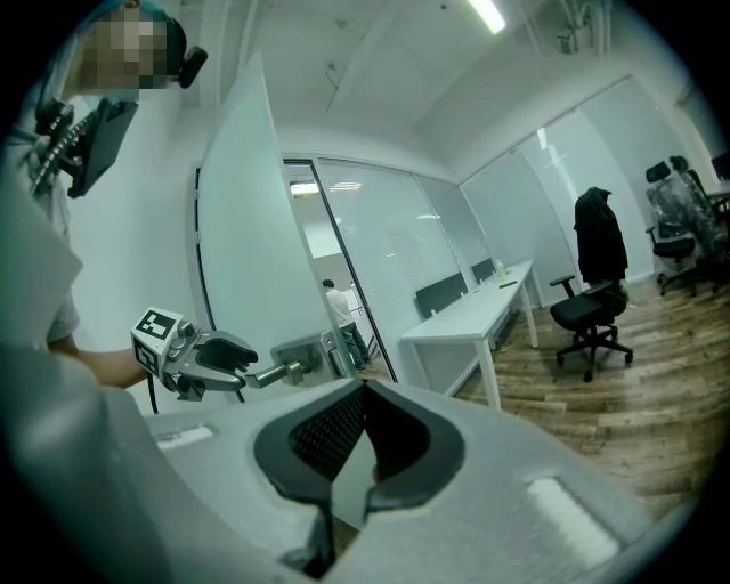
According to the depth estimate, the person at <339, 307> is 2.8 metres from the camera.
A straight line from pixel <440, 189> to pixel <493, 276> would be 1.4 metres long.
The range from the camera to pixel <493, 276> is 2.0 metres.
